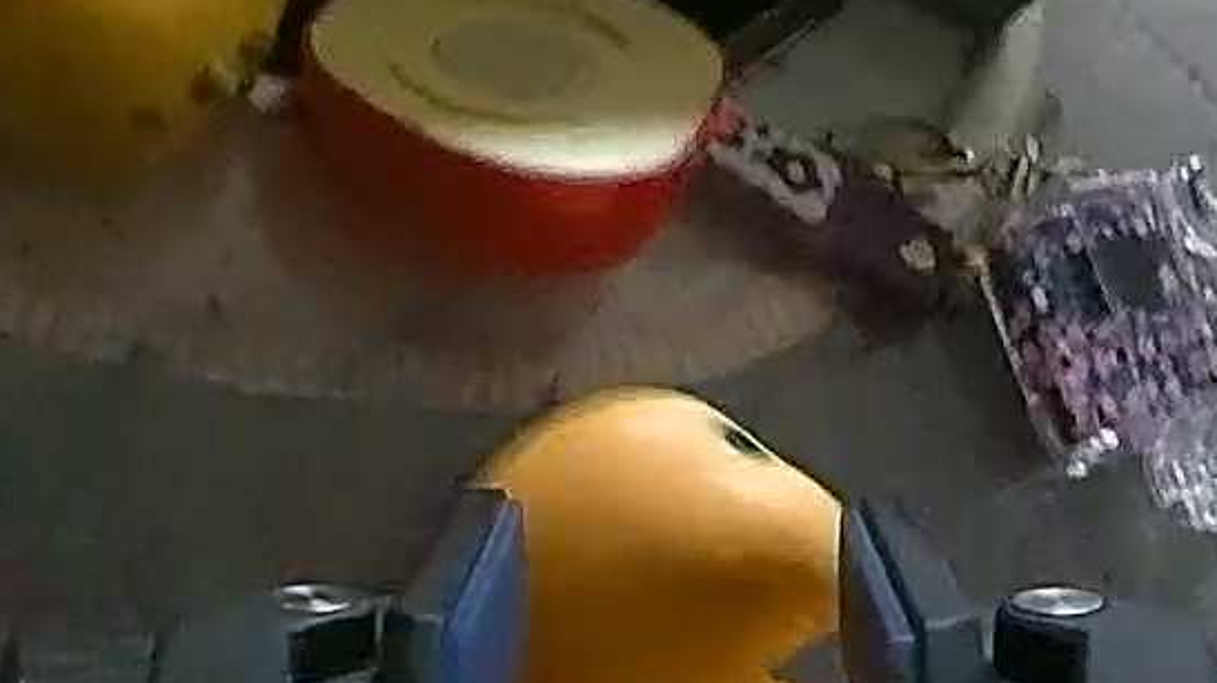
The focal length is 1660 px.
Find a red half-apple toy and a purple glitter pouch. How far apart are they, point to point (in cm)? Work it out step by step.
Red half-apple toy: at (530, 119), depth: about 21.6 cm
Purple glitter pouch: at (1135, 330), depth: about 26.5 cm
Offset across the image: about 10.0 cm
Depth offset = 26.5 - 21.6 = 4.9 cm
Straight-line distance = sqrt(offset across the image^2 + depth offset^2) = sqrt(10.0^2 + 4.9^2) = 11.1 cm
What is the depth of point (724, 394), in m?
0.248
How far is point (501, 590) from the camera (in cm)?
13.1
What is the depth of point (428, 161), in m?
0.209
